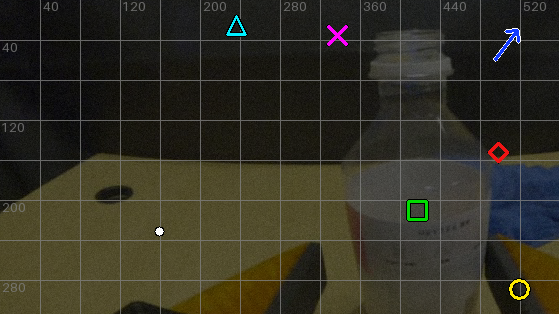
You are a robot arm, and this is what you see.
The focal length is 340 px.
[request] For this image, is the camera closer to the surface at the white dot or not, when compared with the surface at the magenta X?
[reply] yes
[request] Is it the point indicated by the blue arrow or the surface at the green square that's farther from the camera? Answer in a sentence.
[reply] In this photo, of the point indicated by the blue arrow and the surface at the green square, the more distant one is the point indicated by the blue arrow.
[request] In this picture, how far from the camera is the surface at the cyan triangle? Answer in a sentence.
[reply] In camera coordinates, the surface at the cyan triangle has a depth of 43.7 cm.
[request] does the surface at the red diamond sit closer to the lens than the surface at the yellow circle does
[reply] no
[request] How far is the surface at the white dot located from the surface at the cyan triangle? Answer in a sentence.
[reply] The straight-line distance between the surface at the white dot and the surface at the cyan triangle is 31.4 cm.
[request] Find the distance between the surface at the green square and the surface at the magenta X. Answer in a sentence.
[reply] The straight-line distance between the surface at the green square and the surface at the magenta X is 37.5 cm.
